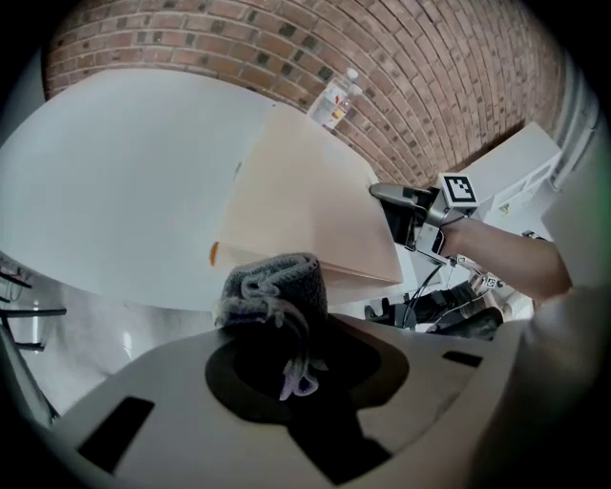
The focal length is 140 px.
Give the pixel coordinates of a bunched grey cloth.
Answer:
(271, 297)

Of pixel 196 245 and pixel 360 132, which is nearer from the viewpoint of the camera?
pixel 196 245

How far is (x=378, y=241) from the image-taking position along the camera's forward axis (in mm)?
183

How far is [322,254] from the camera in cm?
11.2

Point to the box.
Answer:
(305, 210)

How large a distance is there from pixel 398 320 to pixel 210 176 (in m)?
0.610

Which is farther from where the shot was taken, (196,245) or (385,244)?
(385,244)

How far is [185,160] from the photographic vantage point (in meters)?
0.143

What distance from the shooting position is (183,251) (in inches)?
4.77

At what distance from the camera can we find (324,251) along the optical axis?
0.376 feet

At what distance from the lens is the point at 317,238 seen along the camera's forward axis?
11.6cm

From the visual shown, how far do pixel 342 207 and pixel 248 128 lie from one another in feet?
0.844

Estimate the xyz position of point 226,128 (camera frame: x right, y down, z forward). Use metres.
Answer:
(-0.141, -0.212, 0.201)

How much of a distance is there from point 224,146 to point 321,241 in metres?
0.218

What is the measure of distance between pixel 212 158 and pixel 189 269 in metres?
0.157

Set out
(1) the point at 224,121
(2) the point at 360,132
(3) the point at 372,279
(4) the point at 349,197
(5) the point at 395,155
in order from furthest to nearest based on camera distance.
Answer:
(5) the point at 395,155
(2) the point at 360,132
(1) the point at 224,121
(4) the point at 349,197
(3) the point at 372,279

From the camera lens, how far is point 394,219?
0.847ft

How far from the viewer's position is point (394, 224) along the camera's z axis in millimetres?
261

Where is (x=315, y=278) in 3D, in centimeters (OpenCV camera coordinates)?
(0.6, 1.9, 8.0)
